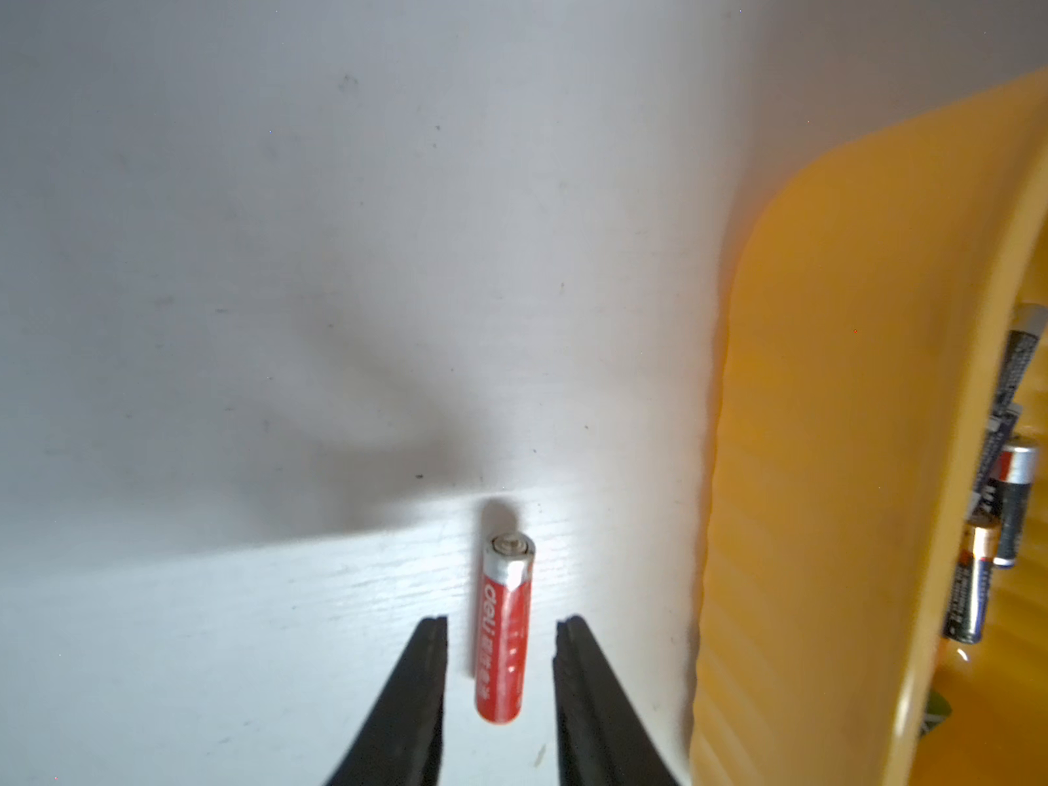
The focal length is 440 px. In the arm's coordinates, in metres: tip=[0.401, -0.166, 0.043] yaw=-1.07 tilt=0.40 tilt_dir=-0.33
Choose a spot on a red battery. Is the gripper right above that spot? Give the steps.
Red battery: pixel (502, 633)
Where the gripper would land: (485, 585)
Error right in the image: about 0.004 m
Error up in the image: about -0.013 m
Image right, in the arm's axes = (cos(yaw), sin(yaw)) = (cos(-1.07), sin(-1.07)) = (0.480, -0.877)
Image up, in the arm's axes = (-sin(yaw), cos(yaw)) = (0.877, 0.480)
Move = error right * image right + error up * image up = 0.004 * (0.480, -0.877) + (-0.013) * (0.877, 0.480) = (-0.009, -0.010) m
New position = tip + move = (0.401, -0.166) + (-0.009, -0.010) = (0.392, -0.176) m
Distance to move = sqrt((-0.009)^2 + (-0.010)^2) = 0.013 m
Lined up (within 0.02 m)? 0.013 < 0.02, so yes
